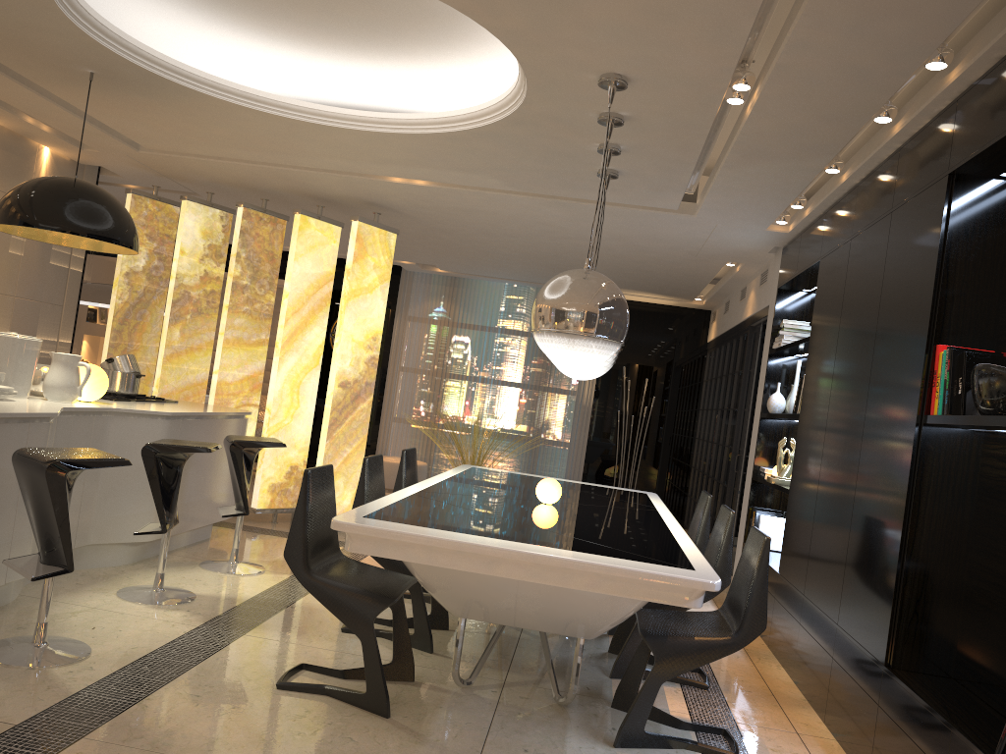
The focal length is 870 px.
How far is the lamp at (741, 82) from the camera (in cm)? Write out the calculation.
Opposite edges: (750, 63), (728, 104)
Actual size ~ 20.2 cm
Size in the image = sqrt((750 - 728)**2 + (104 - 63)**2) = 47 px
Depth = focal length * actual size / size in the image = 870 * 20.2 / 47 = 373.9 cm
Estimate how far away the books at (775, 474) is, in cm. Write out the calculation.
Opposite edges: (760, 470), (791, 478)
Actual size ~ 22.7 cm
Size in the image = sqrt((791 - 760)**2 + (478 - 470)**2) = 32 px
Depth = focal length * actual size / size in the image = 870 * 22.7 / 32 = 617.2 cm
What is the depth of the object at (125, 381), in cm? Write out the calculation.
Opposite edges: (107, 374), (144, 376)
Actual size ~ 23.6 cm
Size in the image = sqrt((144 - 107)**2 + (376 - 374)**2) = 37 px
Depth = focal length * actual size / size in the image = 870 * 23.6 / 37 = 554.9 cm
